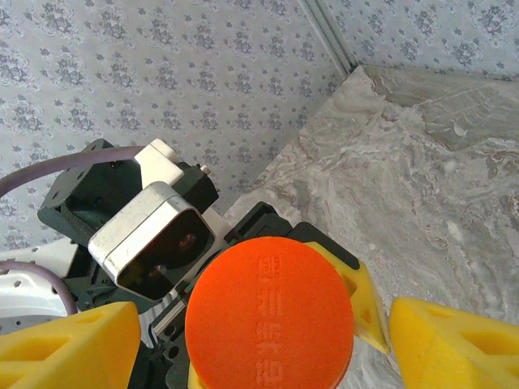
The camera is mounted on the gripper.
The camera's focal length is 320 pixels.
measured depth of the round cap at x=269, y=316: 88 mm.
